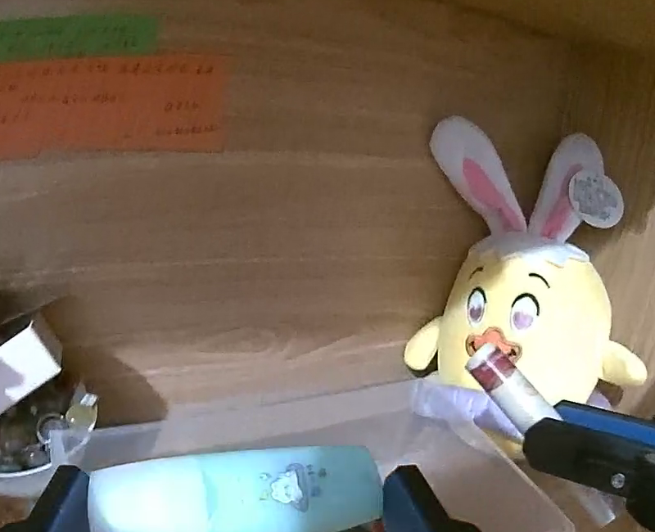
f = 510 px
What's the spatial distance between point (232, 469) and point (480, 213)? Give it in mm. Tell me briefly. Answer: About 367 millimetres.
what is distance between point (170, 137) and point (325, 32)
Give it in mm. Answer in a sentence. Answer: That's roughly 132 millimetres.
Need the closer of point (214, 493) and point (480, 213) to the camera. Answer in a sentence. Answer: Point (214, 493) is closer.
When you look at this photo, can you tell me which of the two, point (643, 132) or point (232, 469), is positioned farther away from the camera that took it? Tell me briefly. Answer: point (643, 132)
